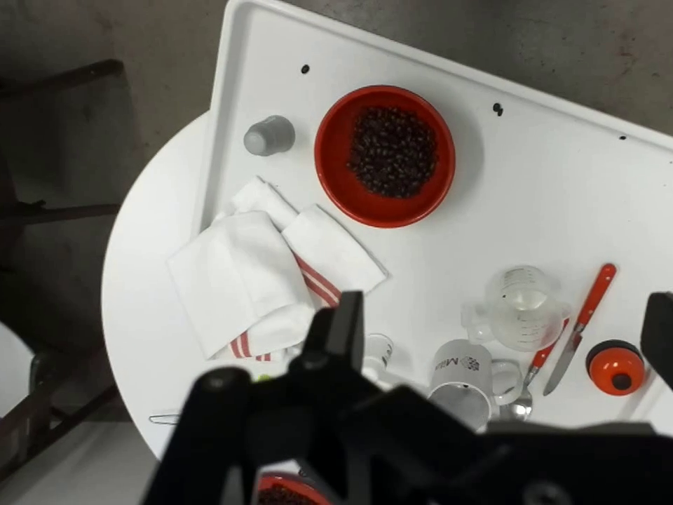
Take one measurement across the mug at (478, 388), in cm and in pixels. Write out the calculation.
Actual span ≈ 11.2 cm
Opposite edges: (433, 365), (508, 403)
Span in pixels = √((508 − 433)² + (403 − 365)²) = 84 px
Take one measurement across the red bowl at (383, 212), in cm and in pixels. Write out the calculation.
Actual span ≈ 16.0 cm
Opposite edges: (384, 85), (384, 227)
Span in pixels = 227 − 85 = 142 px
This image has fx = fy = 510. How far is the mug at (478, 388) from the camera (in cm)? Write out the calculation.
Distance = focal length × actual span / span in pixels = 510 × 11.2 / 84 = 68.0 cm
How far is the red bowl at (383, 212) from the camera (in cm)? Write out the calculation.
Distance = focal length × actual span / span in pixels = 510 × 16.0 / 142 = 57.5 cm
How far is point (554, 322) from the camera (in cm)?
66.7
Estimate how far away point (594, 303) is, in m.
0.649
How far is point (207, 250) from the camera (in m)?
0.683
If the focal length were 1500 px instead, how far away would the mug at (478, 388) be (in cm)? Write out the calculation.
Distance = focal length × actual span / span in pixels = 1500 × 11.2 / 84 = 200.0 cm
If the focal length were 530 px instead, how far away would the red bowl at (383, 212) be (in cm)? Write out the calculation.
Distance = focal length × actual span / span in pixels = 530 × 16.0 / 142 = 59.7 cm
